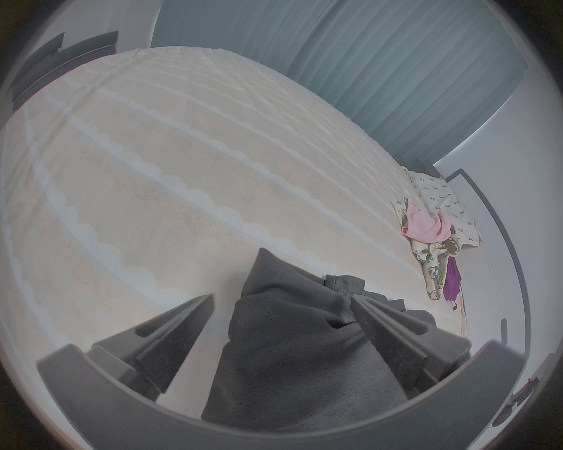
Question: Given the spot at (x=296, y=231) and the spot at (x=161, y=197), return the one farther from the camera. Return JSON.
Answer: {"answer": "spot at (x=296, y=231)"}

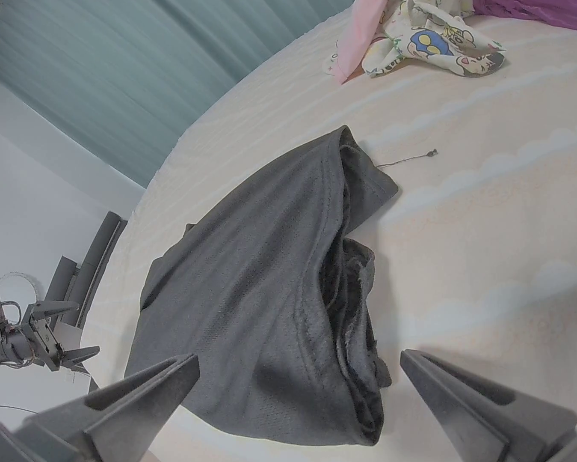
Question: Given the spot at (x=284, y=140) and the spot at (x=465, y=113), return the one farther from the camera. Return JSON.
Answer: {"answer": "spot at (x=284, y=140)"}

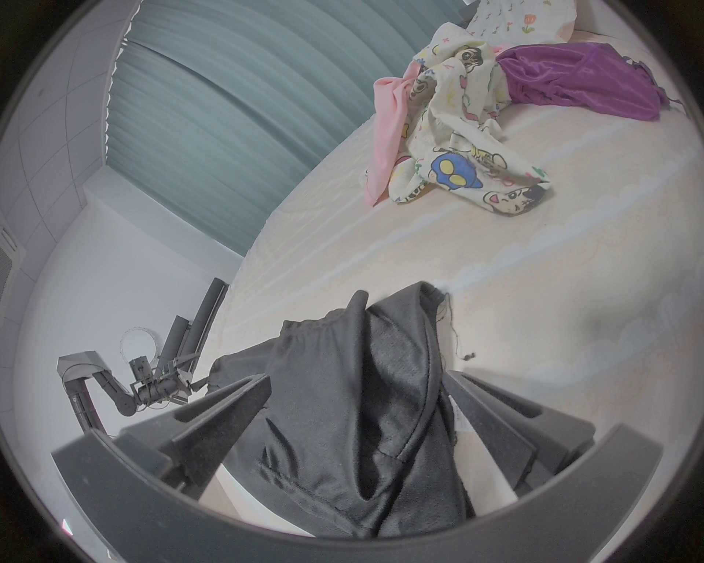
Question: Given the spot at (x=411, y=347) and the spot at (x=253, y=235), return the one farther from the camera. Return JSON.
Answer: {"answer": "spot at (x=253, y=235)"}

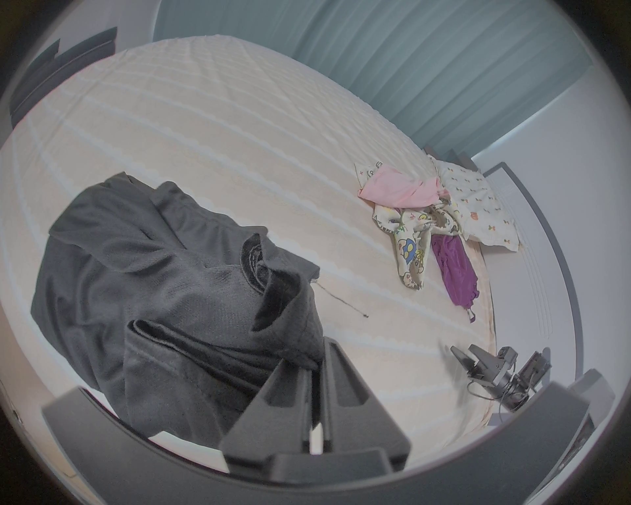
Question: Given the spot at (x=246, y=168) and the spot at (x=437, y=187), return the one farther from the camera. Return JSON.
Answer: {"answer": "spot at (x=437, y=187)"}

